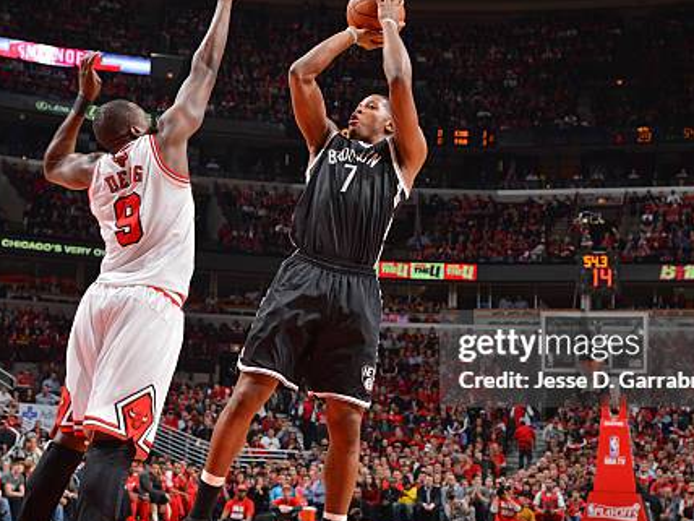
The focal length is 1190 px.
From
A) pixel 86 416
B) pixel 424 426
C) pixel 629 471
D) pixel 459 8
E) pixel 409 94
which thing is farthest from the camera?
pixel 459 8

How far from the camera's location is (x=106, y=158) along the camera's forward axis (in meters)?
5.17

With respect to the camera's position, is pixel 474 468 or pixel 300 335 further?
pixel 474 468

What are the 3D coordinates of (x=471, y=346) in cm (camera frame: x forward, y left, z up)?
(2110, -220, -152)

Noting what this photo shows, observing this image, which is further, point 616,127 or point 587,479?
point 616,127

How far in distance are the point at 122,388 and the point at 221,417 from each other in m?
0.79

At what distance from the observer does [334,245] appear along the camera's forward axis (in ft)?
18.0

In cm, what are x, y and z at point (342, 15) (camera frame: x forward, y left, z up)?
(4245, 14, 874)

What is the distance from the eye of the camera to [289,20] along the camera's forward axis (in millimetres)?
43331

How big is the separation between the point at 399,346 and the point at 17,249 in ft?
36.2

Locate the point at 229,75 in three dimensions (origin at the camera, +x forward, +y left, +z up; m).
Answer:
(40.02, 3.95, 6.21)

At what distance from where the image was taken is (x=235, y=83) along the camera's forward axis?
39.9 metres

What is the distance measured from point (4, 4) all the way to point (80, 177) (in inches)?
1415

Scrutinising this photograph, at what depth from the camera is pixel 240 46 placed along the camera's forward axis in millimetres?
41566

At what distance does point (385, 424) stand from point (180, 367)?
827 centimetres

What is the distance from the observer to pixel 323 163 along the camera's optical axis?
5.67m

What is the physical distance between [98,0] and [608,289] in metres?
22.1

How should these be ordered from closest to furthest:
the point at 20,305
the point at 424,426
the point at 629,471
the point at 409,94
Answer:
the point at 409,94, the point at 629,471, the point at 424,426, the point at 20,305

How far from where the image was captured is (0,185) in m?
36.7

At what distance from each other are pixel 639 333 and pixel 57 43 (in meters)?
24.3

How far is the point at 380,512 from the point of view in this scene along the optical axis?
2056cm

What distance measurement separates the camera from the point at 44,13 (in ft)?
130
